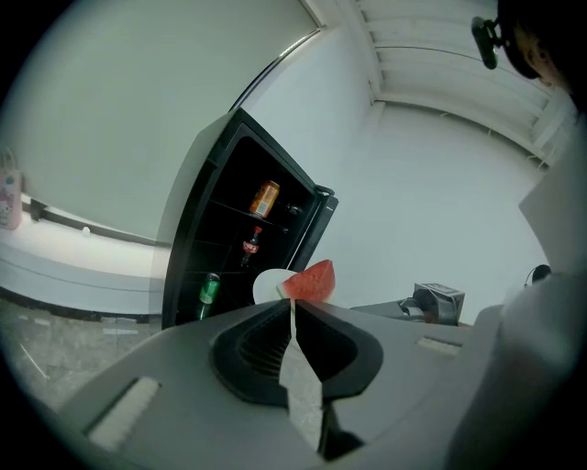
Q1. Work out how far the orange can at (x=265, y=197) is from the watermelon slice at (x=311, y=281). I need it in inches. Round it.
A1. ~12 inches

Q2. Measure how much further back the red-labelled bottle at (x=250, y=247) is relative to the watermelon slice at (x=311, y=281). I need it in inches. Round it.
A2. ~13 inches

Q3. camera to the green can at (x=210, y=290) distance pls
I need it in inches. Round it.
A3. ~18 inches

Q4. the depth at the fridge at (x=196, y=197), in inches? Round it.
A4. ~8 inches

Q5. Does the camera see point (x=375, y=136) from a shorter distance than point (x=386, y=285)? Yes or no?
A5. no

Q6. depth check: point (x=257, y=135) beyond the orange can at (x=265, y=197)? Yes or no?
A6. no

